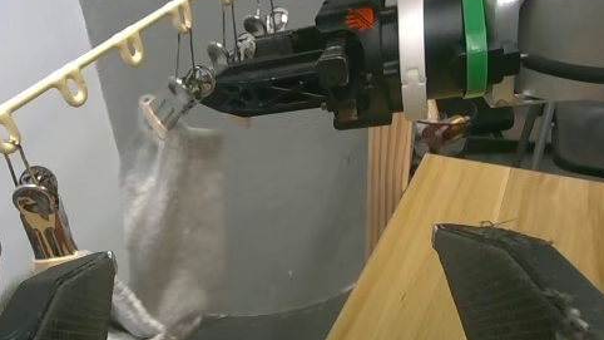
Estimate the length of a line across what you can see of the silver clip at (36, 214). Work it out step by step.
Real span ≈ 1.6 cm
Edge pixels: (22, 218), (63, 207)
Span in the image = √((63 - 22)² + (218 - 207)²) = 42 px
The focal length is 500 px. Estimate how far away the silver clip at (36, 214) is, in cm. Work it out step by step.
Distance = focal length · real span / span in the image = 500 · 1.6 / 42 = 19.0 cm
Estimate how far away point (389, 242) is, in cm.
47.2
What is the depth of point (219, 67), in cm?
24.9
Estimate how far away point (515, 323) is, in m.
0.077
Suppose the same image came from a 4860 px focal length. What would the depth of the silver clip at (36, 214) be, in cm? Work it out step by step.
Distance = focal length · real span / span in the image = 4860 · 1.6 / 42 = 185.1 cm
